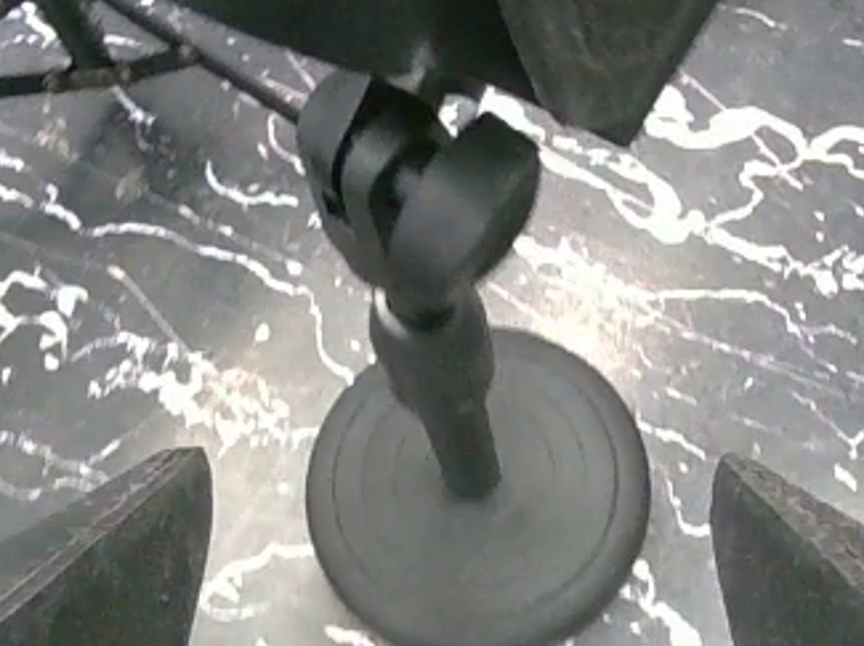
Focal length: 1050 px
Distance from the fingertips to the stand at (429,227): 0.036 m.
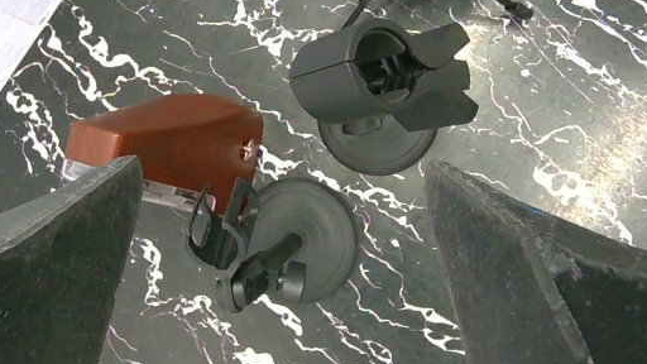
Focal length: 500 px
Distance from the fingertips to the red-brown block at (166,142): 0.210 m.
